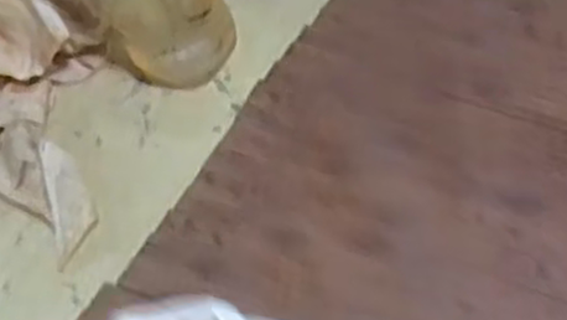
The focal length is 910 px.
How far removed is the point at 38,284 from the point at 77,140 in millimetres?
101

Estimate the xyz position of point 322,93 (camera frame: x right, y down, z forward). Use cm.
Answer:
(2.2, -3.8, 52.4)

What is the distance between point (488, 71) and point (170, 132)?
0.713 ft

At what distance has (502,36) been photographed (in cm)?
52.0

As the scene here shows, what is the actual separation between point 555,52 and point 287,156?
0.16 m

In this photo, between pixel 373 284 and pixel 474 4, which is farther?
pixel 474 4

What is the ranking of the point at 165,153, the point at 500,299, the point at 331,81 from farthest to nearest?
the point at 165,153
the point at 331,81
the point at 500,299

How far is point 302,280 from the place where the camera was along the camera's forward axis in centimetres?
46.2

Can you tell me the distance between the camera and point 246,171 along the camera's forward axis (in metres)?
0.51

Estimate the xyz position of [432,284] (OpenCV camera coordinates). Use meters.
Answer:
(0.073, 0.061, 0.445)

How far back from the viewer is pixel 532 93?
0.49 m

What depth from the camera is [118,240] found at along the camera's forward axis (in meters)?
0.58

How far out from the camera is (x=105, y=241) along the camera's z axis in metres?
0.58

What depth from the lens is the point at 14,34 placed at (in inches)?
24.28

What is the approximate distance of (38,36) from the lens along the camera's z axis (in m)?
0.61

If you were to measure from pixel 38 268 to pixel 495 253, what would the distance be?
0.910 feet

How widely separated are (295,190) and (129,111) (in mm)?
177

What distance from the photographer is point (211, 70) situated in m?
0.62

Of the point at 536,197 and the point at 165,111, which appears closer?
the point at 536,197

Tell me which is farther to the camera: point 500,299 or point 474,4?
point 474,4

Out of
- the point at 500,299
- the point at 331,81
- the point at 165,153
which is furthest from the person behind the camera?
the point at 165,153

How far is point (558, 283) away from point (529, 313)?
0.02 metres

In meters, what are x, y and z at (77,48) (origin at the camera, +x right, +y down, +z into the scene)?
(-0.138, -0.076, 0.642)
